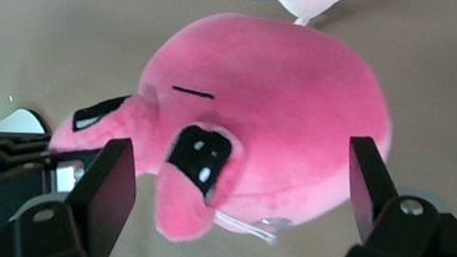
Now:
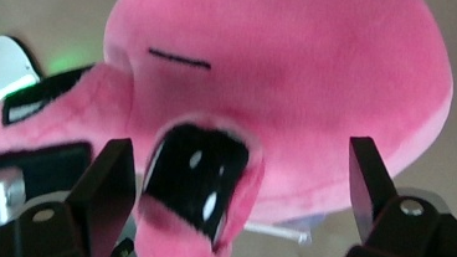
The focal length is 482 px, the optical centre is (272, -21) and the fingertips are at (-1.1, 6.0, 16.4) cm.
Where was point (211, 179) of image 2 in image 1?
[207, 157]
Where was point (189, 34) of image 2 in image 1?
[201, 76]
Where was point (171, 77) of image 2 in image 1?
[186, 104]
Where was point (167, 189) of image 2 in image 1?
[179, 159]
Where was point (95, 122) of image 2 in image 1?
[132, 132]
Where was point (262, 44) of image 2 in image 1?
[250, 84]
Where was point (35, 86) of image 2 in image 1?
[93, 107]
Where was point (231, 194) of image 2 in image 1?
[219, 173]
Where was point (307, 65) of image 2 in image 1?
[278, 100]
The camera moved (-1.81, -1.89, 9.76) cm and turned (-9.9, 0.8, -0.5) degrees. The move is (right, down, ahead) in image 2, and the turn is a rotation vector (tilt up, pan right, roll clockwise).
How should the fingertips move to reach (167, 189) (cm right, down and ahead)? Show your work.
Match in image 1: (179, 159)
Lens distortion: small
Corrected for the turn = (179, 159) rotated by (9.9, -0.8, 0.5) degrees = (175, 69)
Disparity in y = 69 - 189 = -120 px
Pixels from centre = 69 - (-21) = 90 px
Depth = (focal length * move down - pixels from centre * move ahead) / disparity = (482 * (-1.89) - 90 * 9.76) / (-120) = (-910.98 - 878.4) / (-120) = -1789.38 / (-120) = 14.9 cm
Right of the camera = (x - centre x) * depth / focal length = (167 - 272) * 14.9 / 482 = -3.2 cm
Down from the camera = (y - centre y) * depth / focal length = (189 - (-21)) * 14.9 / 482 = 6.5 cm
From the fingertips = (right, down, depth) - fingertips = (-3.2, 6.5, 14.9) - (-1.1, 6.0, 16.4) = (-2.1, 0.5, -1.5) cm
Would the fingertips close on that exact spot? maybe
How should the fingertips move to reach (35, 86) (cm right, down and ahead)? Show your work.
Match in image 1: (93, 107)
Lens distortion: small
Corrected for the turn = (93, 107) rotated by (9.9, -0.8, 0.5) degrees = (90, 20)
Disparity in y = 20 - 86 = -66 px
Pixels from centre = 20 - (-21) = 41 px
Depth = (focal length * move down - pixels from centre * move ahead) / disparity = (482 * (-1.89) - 41 * 9.76) / (-66) = (-910.98 - 400.16) / (-66) = -1311.14 / (-66) = 19.9 cm
Right of the camera = (x - centre x) * depth / focal length = (35 - 272) * 19.9 / 482 = -9.8 cm
Down from the camera = (y - centre y) * depth / focal length = (86 - (-21)) * 19.9 / 482 = 4.4 cm
From the fingertips = (right, down, depth) - fingertips = (-9.8, 4.4, 19.9) - (-1.1, 6.0, 16.4) = (-8.7, -1.6, 3.5) cm
Would the fingertips close on that exact spot? no
